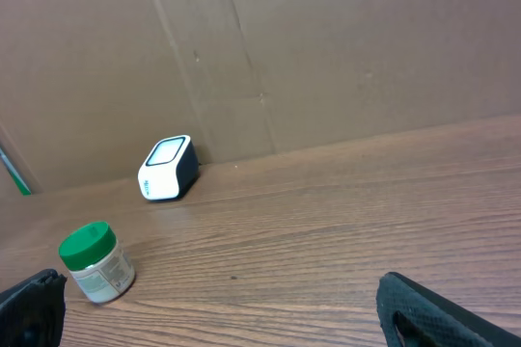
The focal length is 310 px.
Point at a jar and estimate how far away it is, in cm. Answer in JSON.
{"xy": [91, 252], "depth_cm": 36.6}
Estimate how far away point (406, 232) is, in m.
0.34
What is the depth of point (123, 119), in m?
0.74
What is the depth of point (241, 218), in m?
0.47
